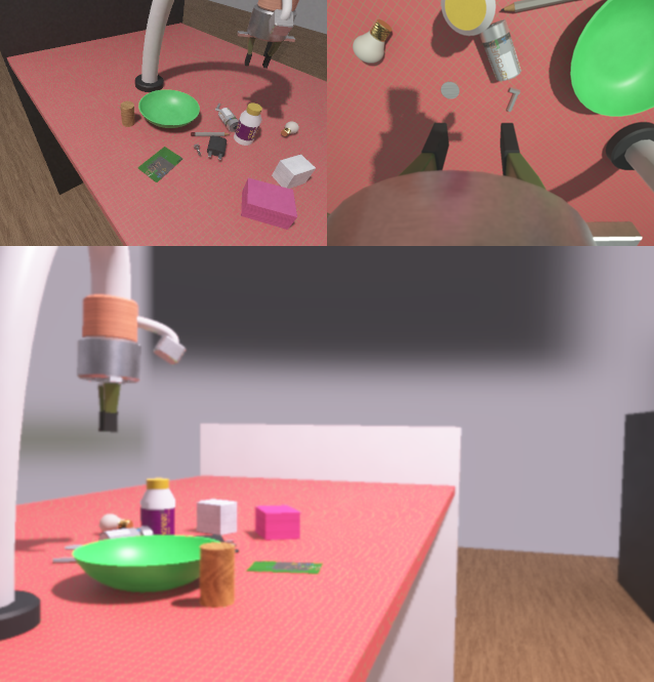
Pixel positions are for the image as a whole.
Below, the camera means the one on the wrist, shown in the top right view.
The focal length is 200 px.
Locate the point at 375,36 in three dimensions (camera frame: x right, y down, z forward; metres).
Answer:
(-0.126, -0.095, 0.214)

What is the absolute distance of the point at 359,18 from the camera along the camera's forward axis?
22.5cm

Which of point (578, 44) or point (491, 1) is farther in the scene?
point (578, 44)

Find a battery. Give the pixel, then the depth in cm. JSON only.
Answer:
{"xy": [500, 51], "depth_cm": 21.7}

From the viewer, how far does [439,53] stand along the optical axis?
24.8 centimetres

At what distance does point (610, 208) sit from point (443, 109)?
0.418 metres

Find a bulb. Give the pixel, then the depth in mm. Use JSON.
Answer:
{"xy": [372, 43], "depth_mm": 215}

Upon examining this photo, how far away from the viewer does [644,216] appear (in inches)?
17.85

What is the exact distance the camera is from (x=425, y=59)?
9.89 inches

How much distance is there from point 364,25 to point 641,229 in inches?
27.00

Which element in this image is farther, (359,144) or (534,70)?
(359,144)

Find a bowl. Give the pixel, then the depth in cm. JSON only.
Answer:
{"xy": [627, 51], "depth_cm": 24.9}

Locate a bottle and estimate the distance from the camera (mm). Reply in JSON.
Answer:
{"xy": [468, 7], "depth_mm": 141}

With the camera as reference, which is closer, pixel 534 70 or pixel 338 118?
pixel 534 70

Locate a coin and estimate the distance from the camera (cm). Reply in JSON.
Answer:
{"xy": [450, 90], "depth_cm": 27.3}

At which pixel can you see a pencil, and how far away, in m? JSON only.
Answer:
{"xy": [548, 0], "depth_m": 0.212}

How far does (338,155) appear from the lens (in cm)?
33.2

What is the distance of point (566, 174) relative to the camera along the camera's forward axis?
37.3 cm

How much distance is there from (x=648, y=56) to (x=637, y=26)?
1.80 inches

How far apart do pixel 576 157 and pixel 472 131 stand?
0.192 m

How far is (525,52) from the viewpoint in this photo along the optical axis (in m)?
0.250

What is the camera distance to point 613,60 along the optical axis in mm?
255

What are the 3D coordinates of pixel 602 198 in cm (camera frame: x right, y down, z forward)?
(23.4, 15.8, 41.4)
